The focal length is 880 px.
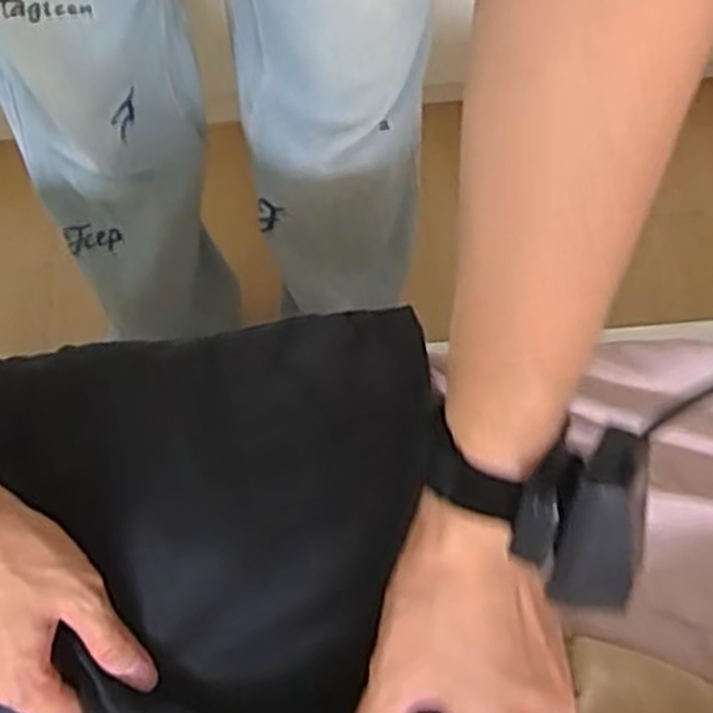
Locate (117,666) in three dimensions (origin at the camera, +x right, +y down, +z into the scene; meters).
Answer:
(-0.117, 0.151, 0.423)

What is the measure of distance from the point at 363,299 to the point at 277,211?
16.4 centimetres

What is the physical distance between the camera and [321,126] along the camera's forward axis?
675 millimetres

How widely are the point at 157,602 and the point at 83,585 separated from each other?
56mm

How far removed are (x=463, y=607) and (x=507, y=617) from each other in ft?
0.066

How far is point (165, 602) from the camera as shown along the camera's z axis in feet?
1.456

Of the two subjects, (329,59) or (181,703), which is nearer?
(181,703)

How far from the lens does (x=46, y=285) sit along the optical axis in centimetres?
110.0

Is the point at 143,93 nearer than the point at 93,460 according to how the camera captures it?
No

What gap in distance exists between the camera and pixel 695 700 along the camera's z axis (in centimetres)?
46.9

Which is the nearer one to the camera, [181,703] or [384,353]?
[181,703]

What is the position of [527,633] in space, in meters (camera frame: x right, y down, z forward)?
(0.068, 0.111, 0.360)

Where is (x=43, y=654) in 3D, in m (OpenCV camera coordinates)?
(-0.144, 0.137, 0.397)

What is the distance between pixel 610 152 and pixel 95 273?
636 mm

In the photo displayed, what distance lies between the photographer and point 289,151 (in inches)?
27.22

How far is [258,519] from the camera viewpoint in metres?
0.470

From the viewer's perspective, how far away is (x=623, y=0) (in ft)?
0.809

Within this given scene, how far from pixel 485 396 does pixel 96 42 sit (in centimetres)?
42.1

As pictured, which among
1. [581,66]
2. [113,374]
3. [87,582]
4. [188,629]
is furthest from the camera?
[113,374]

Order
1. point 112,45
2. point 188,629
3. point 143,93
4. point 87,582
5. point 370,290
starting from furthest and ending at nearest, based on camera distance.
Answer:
point 370,290, point 143,93, point 112,45, point 188,629, point 87,582

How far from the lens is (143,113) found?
698mm

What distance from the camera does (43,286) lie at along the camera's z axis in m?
1.100

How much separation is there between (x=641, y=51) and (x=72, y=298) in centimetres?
95.1
